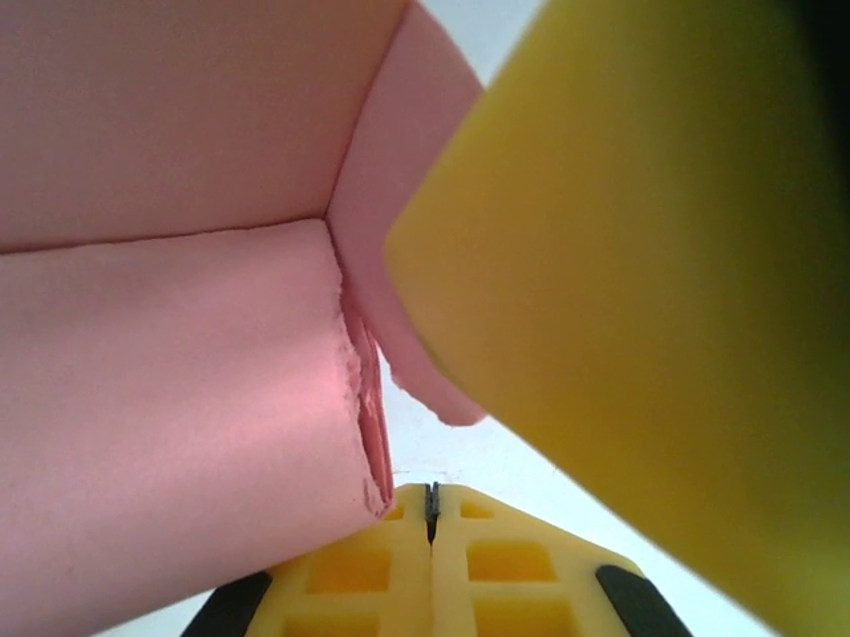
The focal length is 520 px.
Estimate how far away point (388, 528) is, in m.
0.073
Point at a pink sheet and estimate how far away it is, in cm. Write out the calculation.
Pixel: (190, 405)
Opposite edges: (159, 240), (199, 589)
Apparent span = √((199 − 159)² + (589 − 240)²) = 351 px
Real span ≈ 3.7 cm
Depth = focal length × real span / apparent span = 520 × 3.7 / 351 = 5.5 cm
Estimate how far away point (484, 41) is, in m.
0.234
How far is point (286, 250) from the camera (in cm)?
6.1
